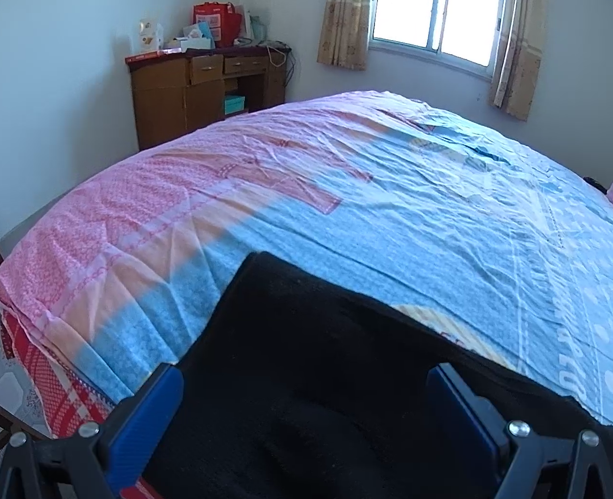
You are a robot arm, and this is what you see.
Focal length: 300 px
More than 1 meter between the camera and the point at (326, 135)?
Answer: No.
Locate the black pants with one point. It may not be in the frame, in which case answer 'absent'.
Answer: (312, 387)
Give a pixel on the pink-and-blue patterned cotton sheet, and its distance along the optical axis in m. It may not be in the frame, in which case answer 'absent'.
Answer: (408, 223), 0.306 meters
